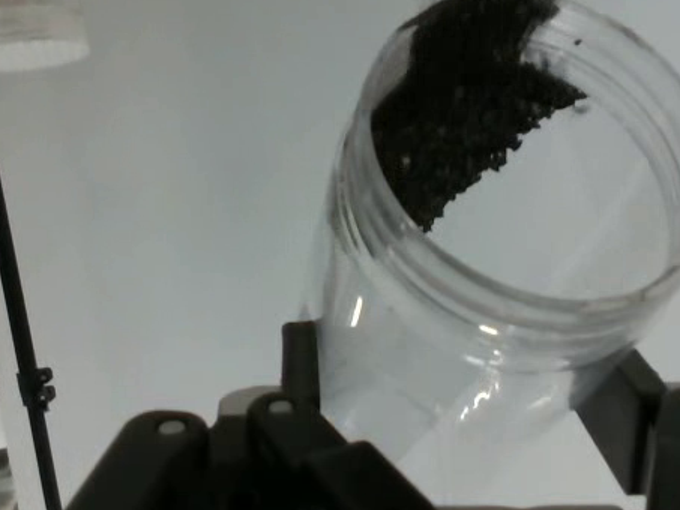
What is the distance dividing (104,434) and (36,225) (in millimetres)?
261

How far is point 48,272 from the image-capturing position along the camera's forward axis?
41.57 inches

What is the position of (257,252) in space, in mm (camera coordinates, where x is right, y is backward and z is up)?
(-97, -1059, 3)

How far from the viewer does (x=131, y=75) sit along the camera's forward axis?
1.029 meters

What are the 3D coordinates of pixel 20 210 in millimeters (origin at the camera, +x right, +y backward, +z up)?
(-371, -1046, 51)

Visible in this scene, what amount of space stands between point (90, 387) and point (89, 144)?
0.288 metres

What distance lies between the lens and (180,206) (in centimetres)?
105.0

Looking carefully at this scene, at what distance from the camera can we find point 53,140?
3.402 feet

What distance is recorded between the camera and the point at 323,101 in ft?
3.399

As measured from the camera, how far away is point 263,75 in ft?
3.386

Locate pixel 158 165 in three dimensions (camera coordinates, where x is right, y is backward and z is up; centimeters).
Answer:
(-21.0, -104.4, 10.4)

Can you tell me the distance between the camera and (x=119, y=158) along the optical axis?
1041mm

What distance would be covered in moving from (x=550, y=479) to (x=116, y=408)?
51.1 cm

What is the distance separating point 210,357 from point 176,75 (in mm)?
332

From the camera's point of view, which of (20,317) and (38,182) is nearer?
(20,317)

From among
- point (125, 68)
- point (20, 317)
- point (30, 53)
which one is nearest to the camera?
point (30, 53)

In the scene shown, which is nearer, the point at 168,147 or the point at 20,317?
the point at 20,317

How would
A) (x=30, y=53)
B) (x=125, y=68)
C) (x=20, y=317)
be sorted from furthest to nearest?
(x=125, y=68)
(x=20, y=317)
(x=30, y=53)

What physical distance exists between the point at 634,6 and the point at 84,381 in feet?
2.475

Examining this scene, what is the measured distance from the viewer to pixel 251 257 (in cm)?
105.9

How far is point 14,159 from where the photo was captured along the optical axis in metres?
1.039

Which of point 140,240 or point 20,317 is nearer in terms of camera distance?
point 20,317

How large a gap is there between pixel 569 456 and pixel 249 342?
0.388 metres
